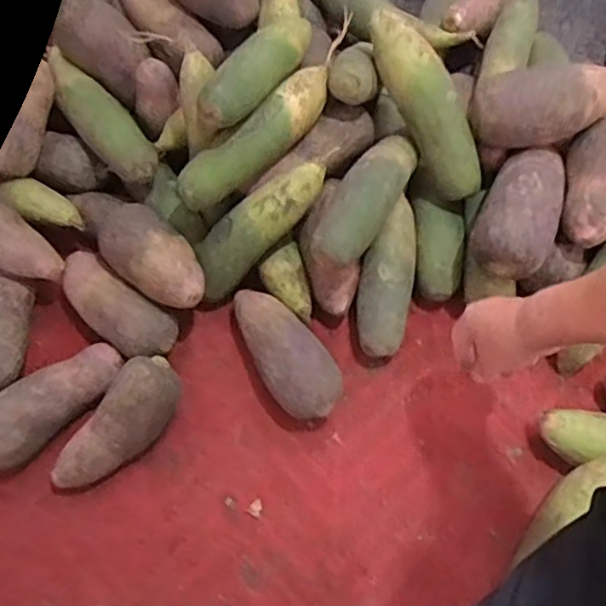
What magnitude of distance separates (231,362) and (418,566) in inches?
11.16

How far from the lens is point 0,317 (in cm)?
64.8

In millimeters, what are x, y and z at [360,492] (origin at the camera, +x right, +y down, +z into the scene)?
(59, 194, 649)

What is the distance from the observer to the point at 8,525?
639 millimetres

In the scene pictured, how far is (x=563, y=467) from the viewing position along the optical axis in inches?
25.38

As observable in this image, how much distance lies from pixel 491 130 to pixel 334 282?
227mm

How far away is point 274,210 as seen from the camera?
2.114ft

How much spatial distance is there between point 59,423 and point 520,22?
0.677m

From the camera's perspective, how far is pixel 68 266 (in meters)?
0.695

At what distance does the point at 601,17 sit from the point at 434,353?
0.560m

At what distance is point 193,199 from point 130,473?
290 mm

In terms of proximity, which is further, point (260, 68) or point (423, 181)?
point (423, 181)

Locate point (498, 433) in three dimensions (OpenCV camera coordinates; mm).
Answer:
(205, 137, 664)

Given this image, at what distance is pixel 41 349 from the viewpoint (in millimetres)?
698

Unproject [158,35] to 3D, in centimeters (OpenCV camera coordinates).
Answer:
(-16.4, -30.4, 71.7)

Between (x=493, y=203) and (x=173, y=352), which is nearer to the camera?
(x=493, y=203)

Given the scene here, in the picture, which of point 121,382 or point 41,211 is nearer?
point 121,382

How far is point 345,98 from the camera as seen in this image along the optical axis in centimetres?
66.3

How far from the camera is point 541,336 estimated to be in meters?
0.461

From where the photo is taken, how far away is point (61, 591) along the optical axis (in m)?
0.613

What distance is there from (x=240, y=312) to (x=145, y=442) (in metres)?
0.164
